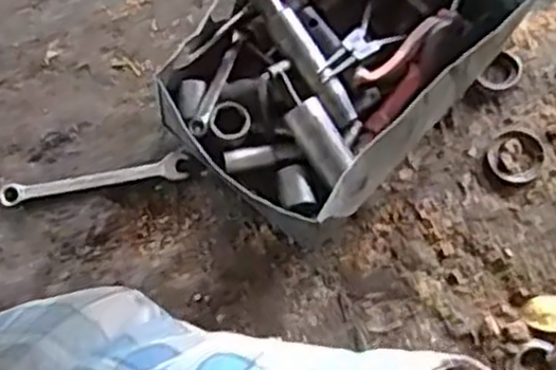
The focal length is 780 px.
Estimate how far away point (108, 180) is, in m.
0.75
